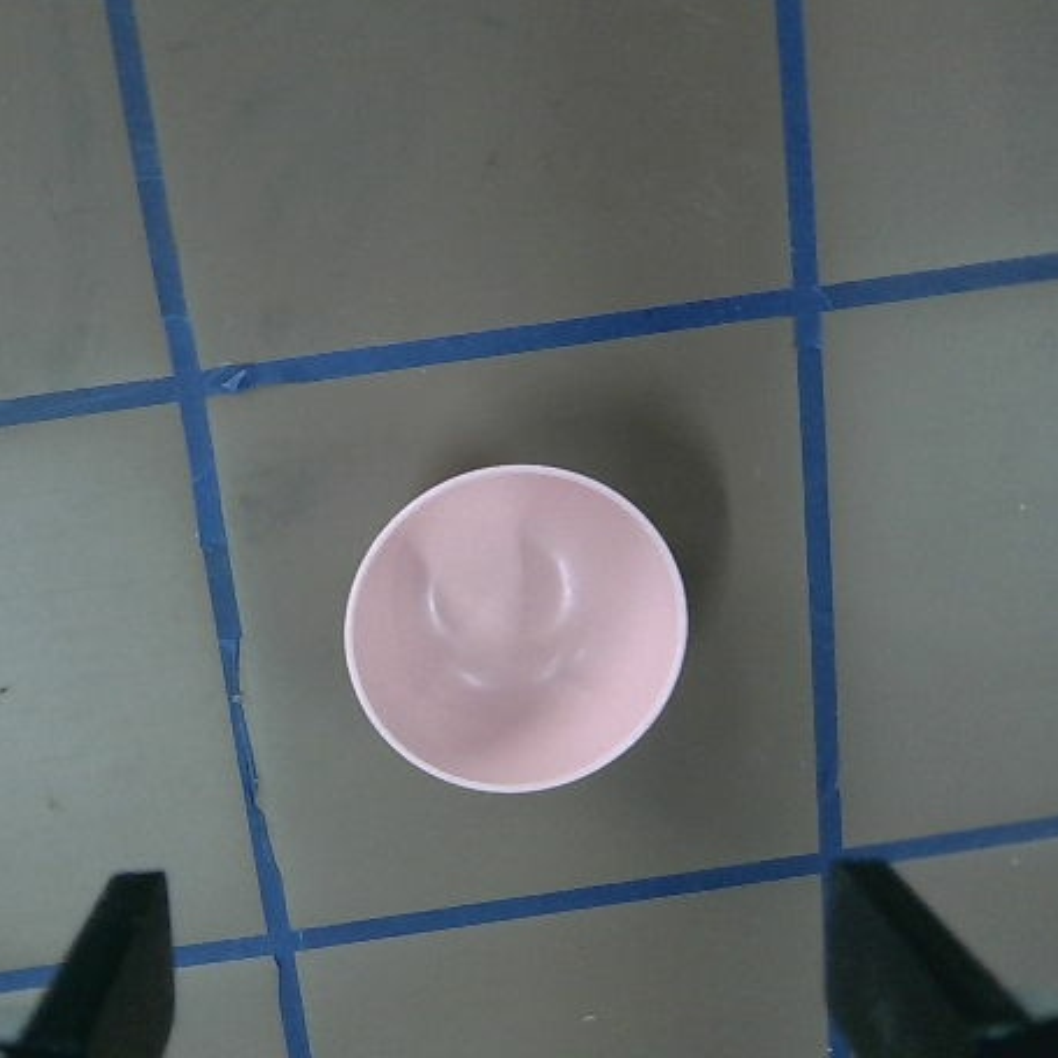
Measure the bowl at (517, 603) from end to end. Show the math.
Physical size ~ 12.0 cm
Edges: (345, 628), (687, 628)
Apparent size = 687 - 345 = 342 px
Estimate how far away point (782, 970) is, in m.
0.472
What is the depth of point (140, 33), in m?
0.378
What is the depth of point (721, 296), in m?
0.407
